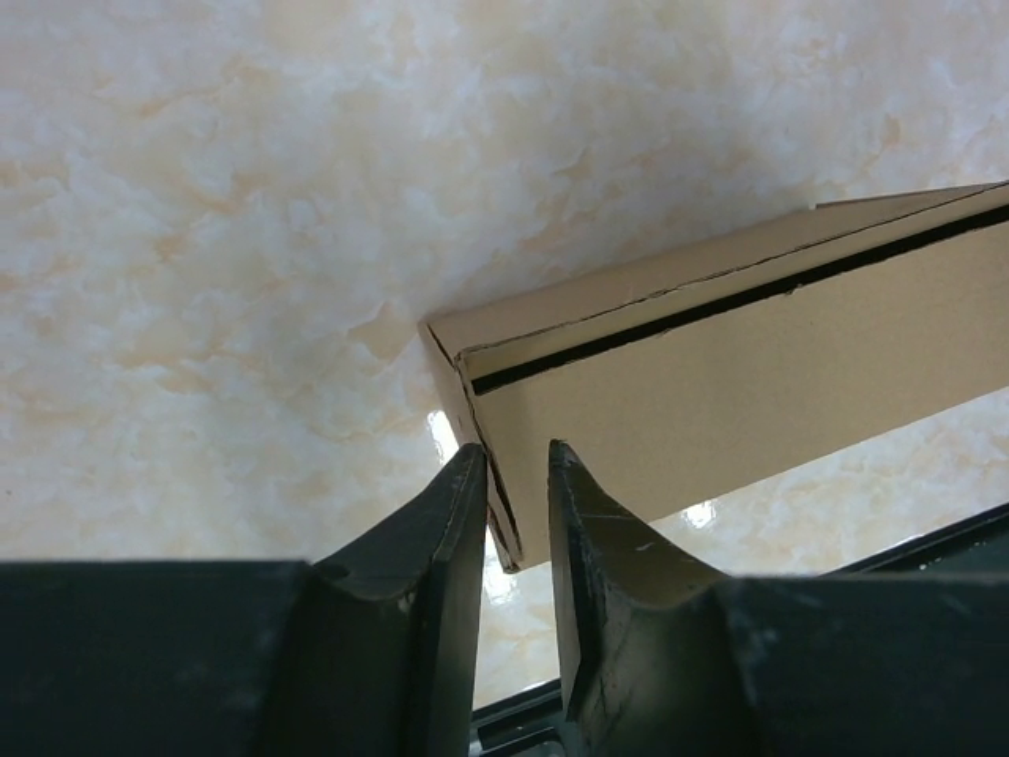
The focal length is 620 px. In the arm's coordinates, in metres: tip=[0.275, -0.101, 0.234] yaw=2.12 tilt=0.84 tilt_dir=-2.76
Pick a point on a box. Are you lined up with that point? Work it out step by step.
Box: pixel (702, 369)
Going straight down, the gripper lands at: (497, 439)
Error right in the image ≈ 0.065 m
Error up in the image ≈ 0.020 m
Image right, in the arm's axes = (cos(yaw), sin(yaw)) = (cos(2.12), sin(2.12)) = (-0.522, 0.853)
Image up, in the arm's axes = (-sin(yaw), cos(yaw)) = (-0.853, -0.522)
Move = error right × image right + error up × image up = 0.065 × (-0.522, 0.853) + 0.020 × (-0.853, -0.522) = (-0.051, 0.045) m
Goal = tip + move = (0.275, -0.101) + (-0.051, 0.045) = (0.224, -0.056) m
Distance to move = √((-0.051)² + 0.045²) = 0.068 m
Lined up (within 0.02 m)? 0.068 ≥ 0.02, so no
